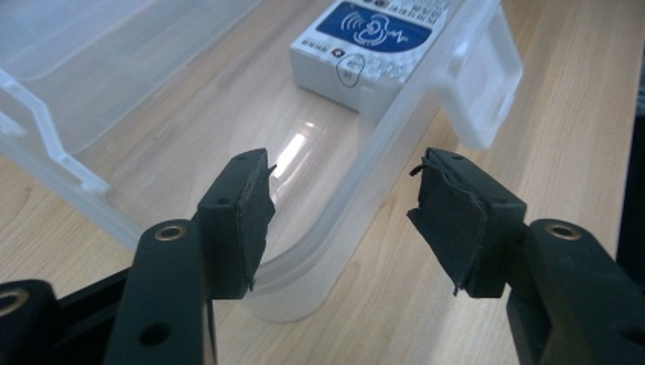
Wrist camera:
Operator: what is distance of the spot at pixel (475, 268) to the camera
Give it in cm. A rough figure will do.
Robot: I'd say 8 centimeters.
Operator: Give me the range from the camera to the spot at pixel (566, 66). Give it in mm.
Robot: The camera is 265 millimeters from the spot at pixel (566, 66).
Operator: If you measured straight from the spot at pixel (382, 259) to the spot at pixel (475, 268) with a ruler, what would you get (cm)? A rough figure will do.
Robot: Roughly 12 centimeters.
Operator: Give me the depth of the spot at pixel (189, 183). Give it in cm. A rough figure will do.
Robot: Depth: 23 centimeters.
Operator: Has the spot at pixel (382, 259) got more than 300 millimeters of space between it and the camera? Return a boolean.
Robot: False
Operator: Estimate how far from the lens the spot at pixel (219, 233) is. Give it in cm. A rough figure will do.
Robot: It's roughly 8 centimeters from the lens.
